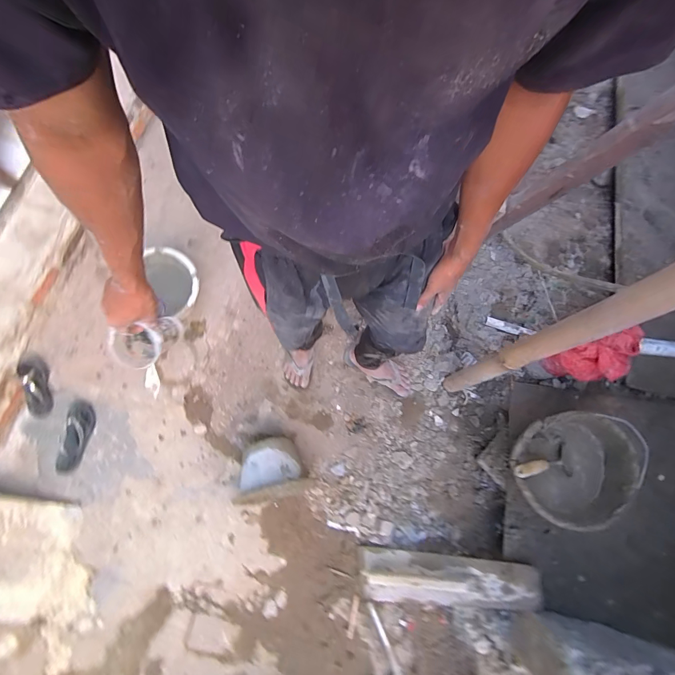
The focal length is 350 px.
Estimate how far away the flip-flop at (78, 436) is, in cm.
119.2
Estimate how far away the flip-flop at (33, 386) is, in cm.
117.8
